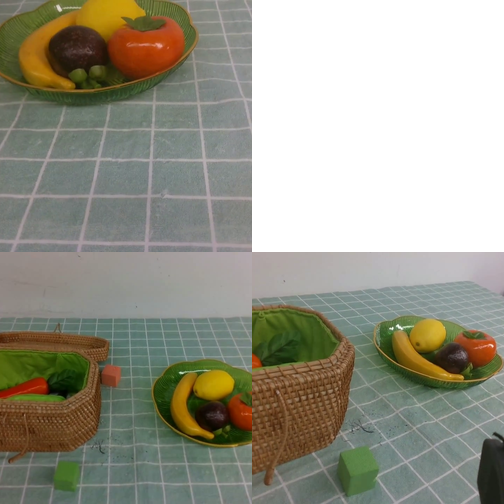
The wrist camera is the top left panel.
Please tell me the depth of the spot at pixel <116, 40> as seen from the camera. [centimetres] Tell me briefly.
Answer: The camera sees the spot at pixel <116, 40> at a depth of 33.6 cm.
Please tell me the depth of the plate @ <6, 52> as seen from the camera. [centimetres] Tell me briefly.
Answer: The camera sees the plate @ <6, 52> at a depth of 40.9 cm.
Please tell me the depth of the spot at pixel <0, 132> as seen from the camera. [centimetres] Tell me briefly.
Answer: The camera sees the spot at pixel <0, 132> at a depth of 33.0 cm.
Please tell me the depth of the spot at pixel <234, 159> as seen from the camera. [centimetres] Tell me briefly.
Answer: The camera sees the spot at pixel <234, 159> at a depth of 27.3 cm.
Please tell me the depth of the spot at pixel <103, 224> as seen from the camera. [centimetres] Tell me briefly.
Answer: The camera sees the spot at pixel <103, 224> at a depth of 24.1 cm.
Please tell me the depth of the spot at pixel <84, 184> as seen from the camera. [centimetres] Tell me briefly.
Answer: The camera sees the spot at pixel <84, 184> at a depth of 27.2 cm.
